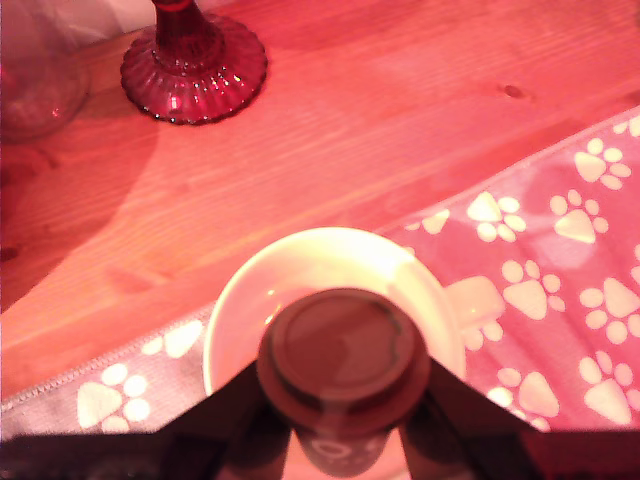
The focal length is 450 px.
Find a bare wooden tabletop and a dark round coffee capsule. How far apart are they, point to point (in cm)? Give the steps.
Bare wooden tabletop: pixel (350, 131), depth ≈ 27.4 cm
Dark round coffee capsule: pixel (342, 361), depth ≈ 8.6 cm
Gap across the image ≈ 9.2 cm
Depth gap = 27.4 - 8.6 = 18.8 cm
Distance = sqrt(gap across the image^2 + depth gap^2) = sqrt(9.2^2 + 18.8^2) = 20.9 cm
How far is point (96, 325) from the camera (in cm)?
22.3
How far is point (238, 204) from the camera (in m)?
0.252
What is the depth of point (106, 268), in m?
0.236
